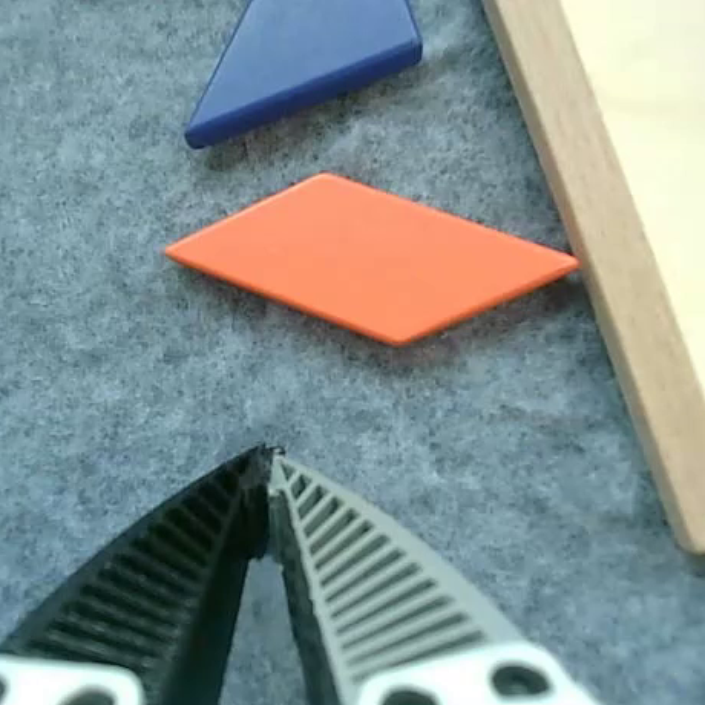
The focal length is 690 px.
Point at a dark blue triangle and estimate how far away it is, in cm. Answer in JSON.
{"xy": [296, 52], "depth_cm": 12.8}
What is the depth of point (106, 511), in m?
0.139
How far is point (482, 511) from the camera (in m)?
0.128
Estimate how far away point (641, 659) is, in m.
0.122
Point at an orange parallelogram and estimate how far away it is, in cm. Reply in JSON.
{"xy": [341, 250], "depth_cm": 12.4}
